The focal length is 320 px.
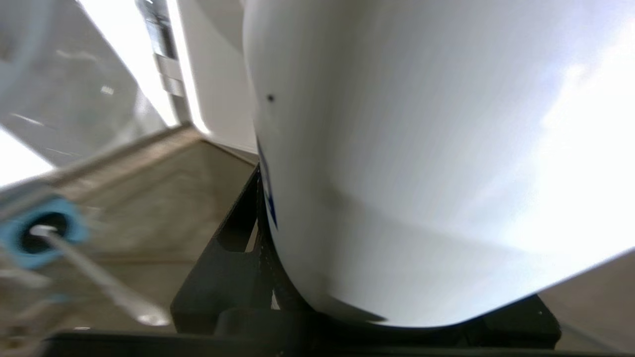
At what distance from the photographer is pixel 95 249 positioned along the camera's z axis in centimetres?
76.3

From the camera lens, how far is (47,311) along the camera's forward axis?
49.6cm

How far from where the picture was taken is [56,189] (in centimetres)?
64.3

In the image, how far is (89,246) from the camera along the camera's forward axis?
748 mm

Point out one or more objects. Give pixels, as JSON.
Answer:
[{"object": "white cleaner bottle", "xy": [421, 158]}]

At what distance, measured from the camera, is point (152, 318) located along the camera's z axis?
1.428ft

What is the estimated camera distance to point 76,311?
0.501 m

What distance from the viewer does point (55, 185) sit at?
2.104 feet

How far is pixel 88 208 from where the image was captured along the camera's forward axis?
71.3cm
